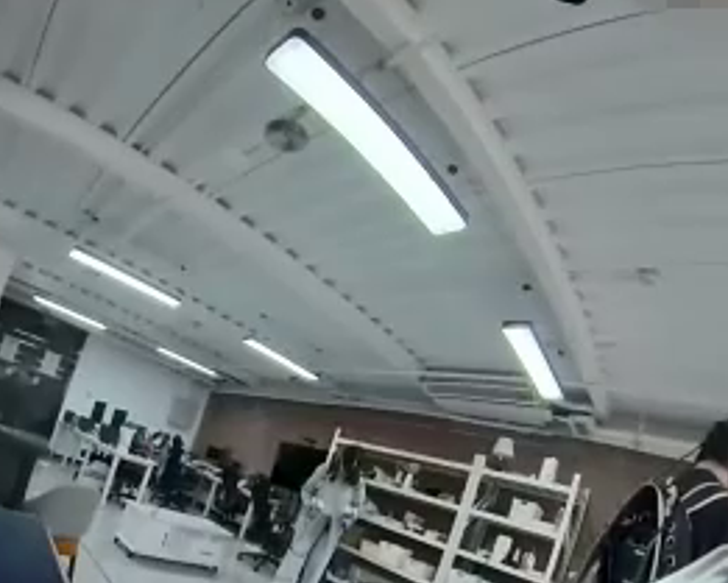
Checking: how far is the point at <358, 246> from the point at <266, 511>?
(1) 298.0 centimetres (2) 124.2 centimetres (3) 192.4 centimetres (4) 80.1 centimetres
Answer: (1)
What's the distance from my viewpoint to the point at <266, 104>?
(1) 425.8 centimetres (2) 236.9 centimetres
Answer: (2)
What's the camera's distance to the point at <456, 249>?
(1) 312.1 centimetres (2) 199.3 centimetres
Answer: (1)
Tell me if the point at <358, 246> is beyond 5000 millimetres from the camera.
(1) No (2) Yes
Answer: (1)
